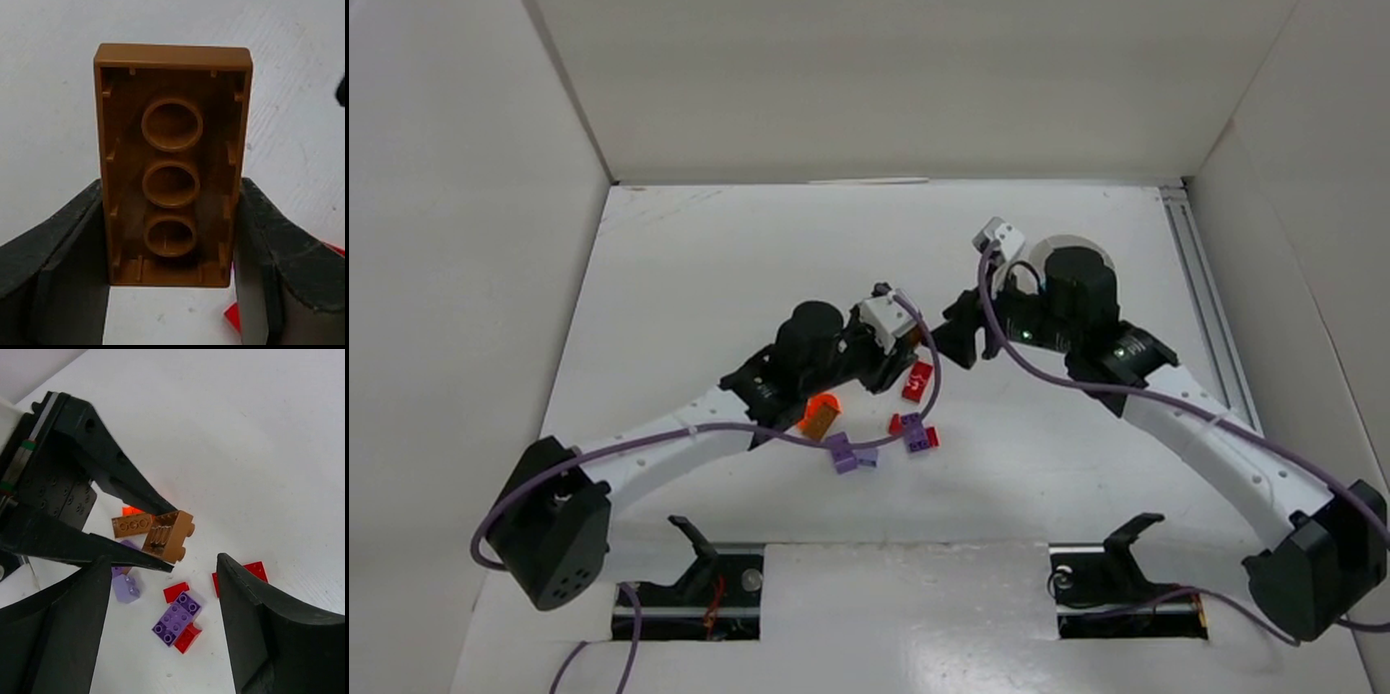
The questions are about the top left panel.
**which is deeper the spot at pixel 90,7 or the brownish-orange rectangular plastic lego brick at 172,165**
spot at pixel 90,7

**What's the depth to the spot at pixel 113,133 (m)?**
0.12

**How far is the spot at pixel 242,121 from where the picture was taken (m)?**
0.11

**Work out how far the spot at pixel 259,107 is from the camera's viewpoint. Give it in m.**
0.33

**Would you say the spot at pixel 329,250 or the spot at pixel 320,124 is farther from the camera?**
spot at pixel 320,124

